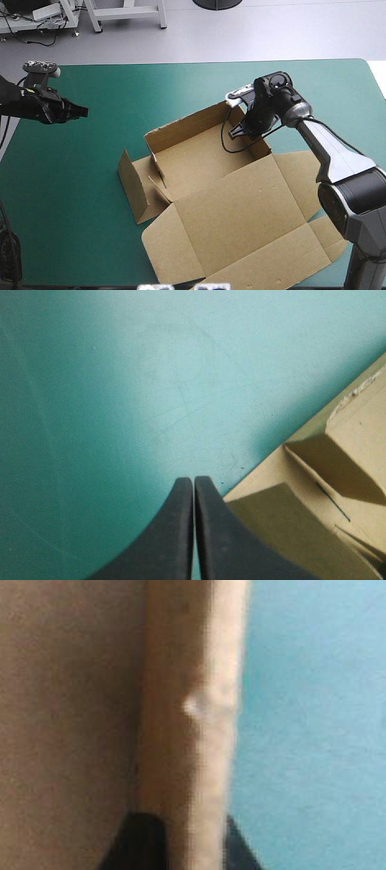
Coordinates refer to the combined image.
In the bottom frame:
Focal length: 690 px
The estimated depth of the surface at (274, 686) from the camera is 7.6 inches.
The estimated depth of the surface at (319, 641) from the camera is 7.4 inches.
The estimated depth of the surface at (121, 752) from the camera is 7.1 inches.
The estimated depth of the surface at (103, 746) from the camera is 7.1 inches.
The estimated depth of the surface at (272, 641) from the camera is 7.4 inches.
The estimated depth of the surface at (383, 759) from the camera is 7.8 inches.
